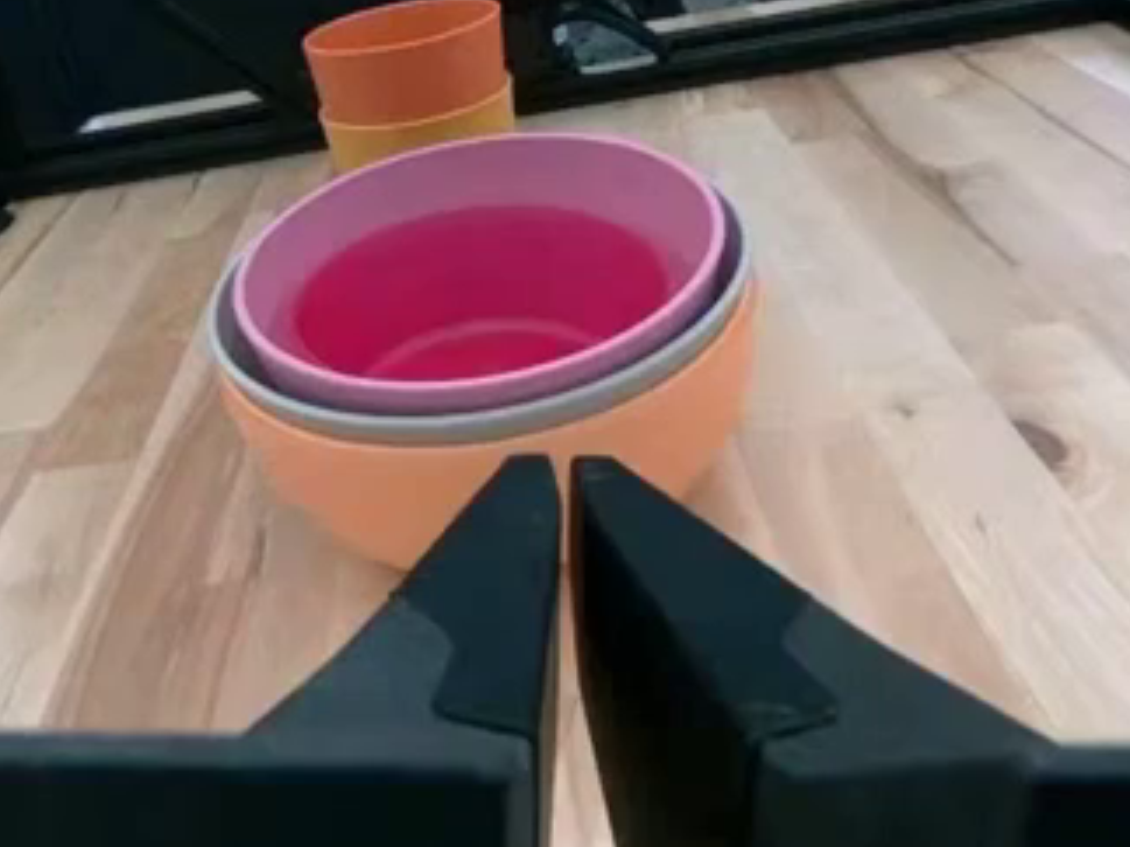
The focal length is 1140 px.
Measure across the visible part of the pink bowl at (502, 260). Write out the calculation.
Actual span: about 14.5 cm
Edge pixels: (238, 322), (721, 225)
Apparent span = sqrt((721 - 238)^2 + (322 - 225)^2) = 493 px
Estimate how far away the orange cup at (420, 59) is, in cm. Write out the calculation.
Actual span: about 7.5 cm
Edge pixels: (316, 77), (502, 46)
Apparent span = sqrt((502 - 316)^2 + (77 - 46)^2) = 189 px
Distance from the camera = focal length * actual span / apparent span = 1140 * 7.5 / 189 = 45.2 cm
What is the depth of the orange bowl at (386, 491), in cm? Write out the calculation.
Actual span: about 13.7 cm
Edge pixels: (271, 480), (743, 396)
Apparent span = sqrt((743 - 271)^2 + (480 - 396)^2) = 479 px
Distance from the camera = focal length * actual span / apparent span = 1140 * 13.7 / 479 = 32.6 cm
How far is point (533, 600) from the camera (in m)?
0.073
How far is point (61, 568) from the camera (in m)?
0.387
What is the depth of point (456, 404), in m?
0.287
